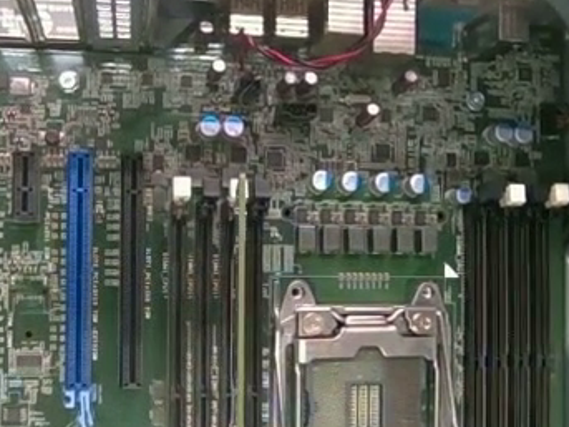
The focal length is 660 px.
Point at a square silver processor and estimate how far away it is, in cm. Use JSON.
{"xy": [365, 426], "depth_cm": 27.0}
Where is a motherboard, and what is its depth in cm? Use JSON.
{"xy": [93, 289], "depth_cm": 25.9}
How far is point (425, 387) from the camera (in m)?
0.27
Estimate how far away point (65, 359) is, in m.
0.25
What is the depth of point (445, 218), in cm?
27.8
